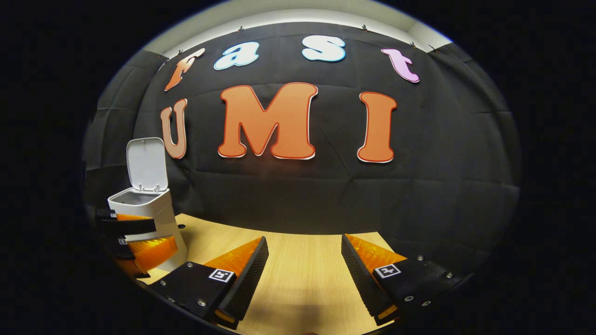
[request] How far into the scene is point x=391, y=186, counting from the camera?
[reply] around 518 mm
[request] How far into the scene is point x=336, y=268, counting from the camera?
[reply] around 378 mm
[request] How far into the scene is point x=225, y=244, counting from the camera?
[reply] around 461 mm
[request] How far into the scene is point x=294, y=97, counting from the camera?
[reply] around 436 mm
